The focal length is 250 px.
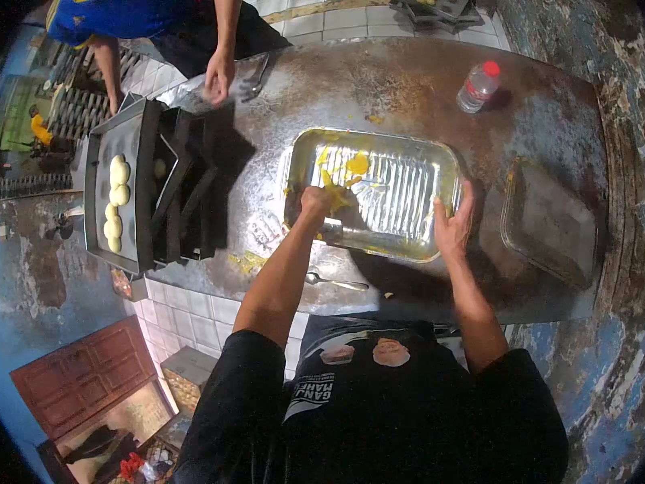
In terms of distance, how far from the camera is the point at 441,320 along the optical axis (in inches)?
23.51

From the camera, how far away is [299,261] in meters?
0.417

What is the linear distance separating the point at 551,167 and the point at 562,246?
0.729ft

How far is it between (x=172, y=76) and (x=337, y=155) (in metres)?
2.257

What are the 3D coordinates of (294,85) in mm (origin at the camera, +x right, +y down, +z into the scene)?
(-85, -441, 595)

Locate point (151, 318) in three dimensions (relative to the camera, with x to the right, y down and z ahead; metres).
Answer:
(-1.826, 0.810, 2.071)

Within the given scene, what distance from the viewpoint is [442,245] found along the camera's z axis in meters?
0.452

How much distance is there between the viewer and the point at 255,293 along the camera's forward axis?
0.351 meters

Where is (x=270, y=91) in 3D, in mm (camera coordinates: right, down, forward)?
(-156, -436, 615)

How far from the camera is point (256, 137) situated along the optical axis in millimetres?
654

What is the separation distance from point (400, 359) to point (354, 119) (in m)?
0.551

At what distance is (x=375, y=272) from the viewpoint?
2.073 ft

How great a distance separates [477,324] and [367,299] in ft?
1.057

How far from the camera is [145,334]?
2.193 meters

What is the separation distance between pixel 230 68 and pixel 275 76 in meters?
0.151

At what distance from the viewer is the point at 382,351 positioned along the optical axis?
35.1 cm

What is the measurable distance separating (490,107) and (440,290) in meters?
0.521

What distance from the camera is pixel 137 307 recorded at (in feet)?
6.934
